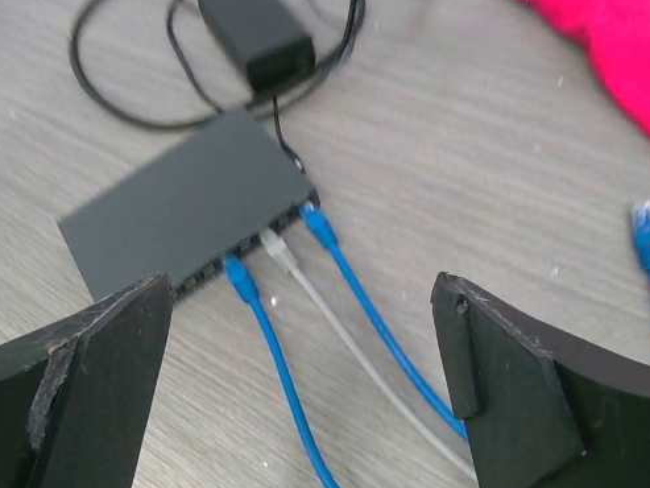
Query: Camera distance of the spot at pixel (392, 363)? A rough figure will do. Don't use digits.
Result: three hundred four millimetres
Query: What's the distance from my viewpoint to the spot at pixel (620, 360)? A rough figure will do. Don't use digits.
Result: eighty-six millimetres
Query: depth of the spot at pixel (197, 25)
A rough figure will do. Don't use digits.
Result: four hundred sixty-three millimetres
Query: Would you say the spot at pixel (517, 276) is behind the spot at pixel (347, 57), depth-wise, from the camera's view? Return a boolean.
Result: false
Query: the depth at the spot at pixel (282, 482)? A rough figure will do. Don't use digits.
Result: two hundred eighty-four millimetres
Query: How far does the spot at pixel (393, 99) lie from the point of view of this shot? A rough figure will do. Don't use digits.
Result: three hundred ninety millimetres
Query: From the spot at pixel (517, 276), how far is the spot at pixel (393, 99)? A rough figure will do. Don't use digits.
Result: one hundred sixty-two millimetres
